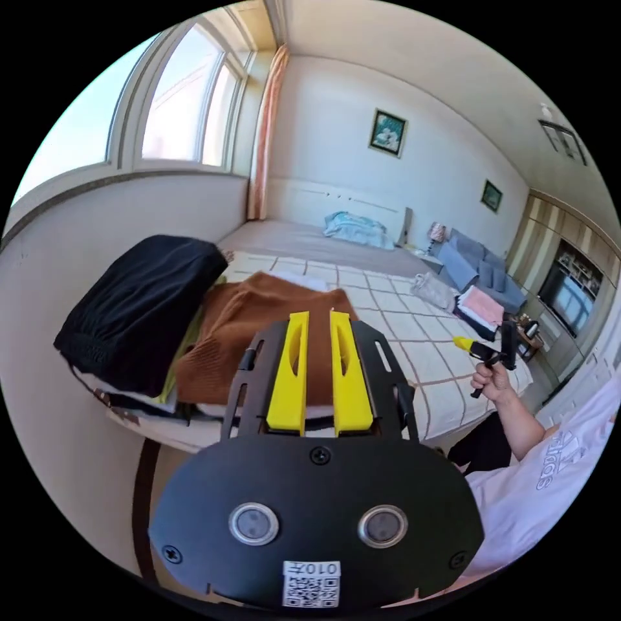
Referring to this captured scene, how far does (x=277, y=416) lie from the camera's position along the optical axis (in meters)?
0.06

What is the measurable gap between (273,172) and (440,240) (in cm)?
206.6

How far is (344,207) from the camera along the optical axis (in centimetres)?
167.1

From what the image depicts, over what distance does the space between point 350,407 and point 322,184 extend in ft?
6.60

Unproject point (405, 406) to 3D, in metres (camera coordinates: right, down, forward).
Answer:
(0.039, 0.038, 0.065)

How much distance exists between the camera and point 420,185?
1.56 meters

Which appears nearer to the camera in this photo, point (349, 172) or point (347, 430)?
point (347, 430)

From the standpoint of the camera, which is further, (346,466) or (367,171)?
(367,171)

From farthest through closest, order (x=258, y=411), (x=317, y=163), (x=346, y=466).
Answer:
(x=317, y=163) → (x=258, y=411) → (x=346, y=466)

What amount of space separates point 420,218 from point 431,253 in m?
0.48

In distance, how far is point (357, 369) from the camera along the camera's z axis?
8.3 cm

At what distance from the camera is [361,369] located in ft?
0.28

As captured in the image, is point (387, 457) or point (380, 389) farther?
point (380, 389)

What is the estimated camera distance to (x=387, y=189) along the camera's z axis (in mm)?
1614

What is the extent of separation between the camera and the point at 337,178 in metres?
1.55

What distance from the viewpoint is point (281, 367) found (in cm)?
8.4

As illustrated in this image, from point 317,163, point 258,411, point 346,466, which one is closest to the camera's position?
point 346,466

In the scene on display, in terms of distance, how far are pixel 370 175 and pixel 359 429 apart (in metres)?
2.23

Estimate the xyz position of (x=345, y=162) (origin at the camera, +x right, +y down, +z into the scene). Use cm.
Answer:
(33.8, -159.9, 145.8)

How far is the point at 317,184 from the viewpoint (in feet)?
5.05

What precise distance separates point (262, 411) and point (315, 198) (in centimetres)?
199.0

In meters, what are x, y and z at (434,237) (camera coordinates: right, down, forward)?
(1.489, -0.972, 1.807)

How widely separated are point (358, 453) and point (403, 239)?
2.30m
